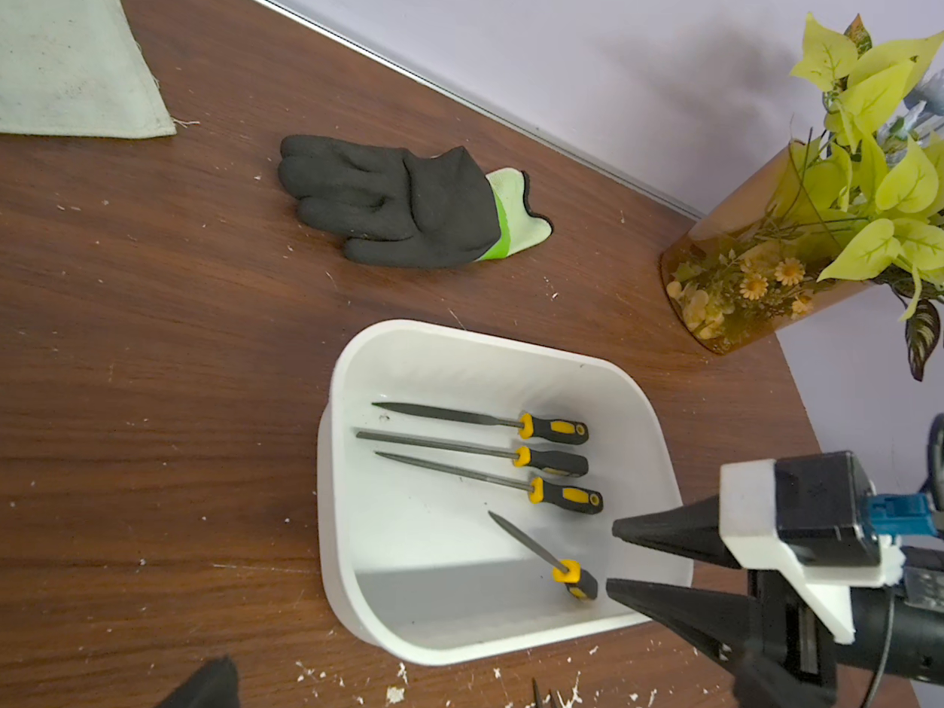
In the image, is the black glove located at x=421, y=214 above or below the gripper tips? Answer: above
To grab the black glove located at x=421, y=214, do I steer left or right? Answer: left
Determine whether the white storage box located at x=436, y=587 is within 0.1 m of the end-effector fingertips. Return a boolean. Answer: false
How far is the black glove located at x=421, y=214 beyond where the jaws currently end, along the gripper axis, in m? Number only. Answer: 0.338
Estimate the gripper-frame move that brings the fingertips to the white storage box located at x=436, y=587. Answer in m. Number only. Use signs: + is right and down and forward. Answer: (-0.026, 0.148, 0.155)
